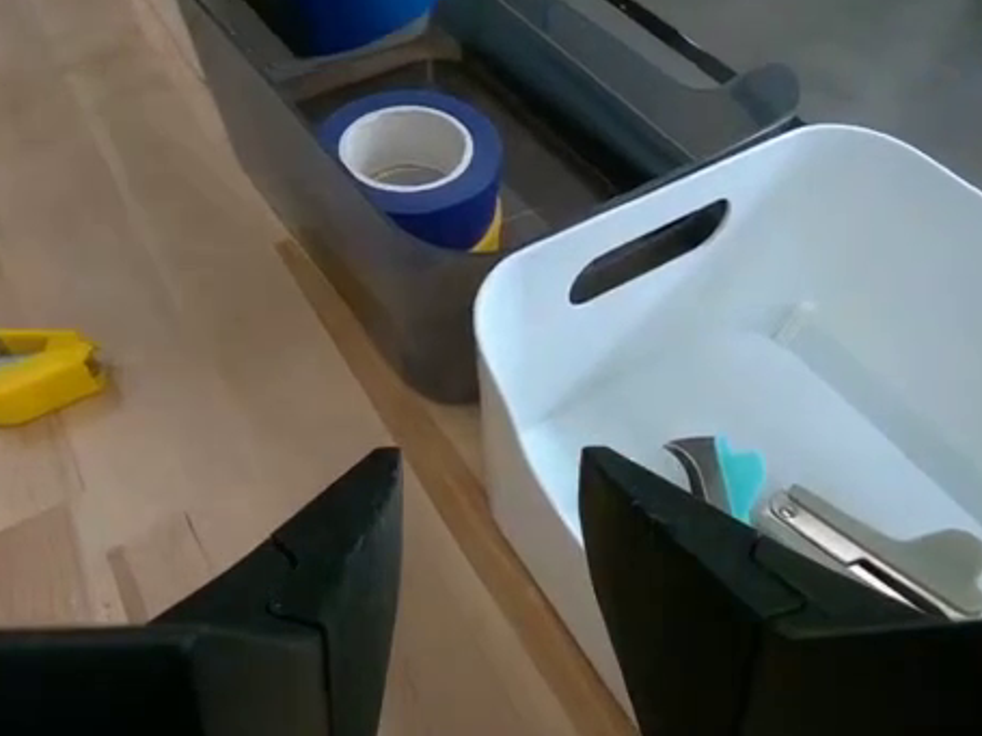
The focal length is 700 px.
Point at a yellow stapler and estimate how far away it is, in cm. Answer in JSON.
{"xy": [44, 372], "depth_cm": 21.8}
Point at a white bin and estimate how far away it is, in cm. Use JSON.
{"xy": [875, 333], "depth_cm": 21.6}
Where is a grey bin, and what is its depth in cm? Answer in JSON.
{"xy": [605, 126], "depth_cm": 28.8}
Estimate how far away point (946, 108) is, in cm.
185.3
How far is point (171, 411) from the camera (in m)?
0.231
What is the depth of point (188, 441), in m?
0.224
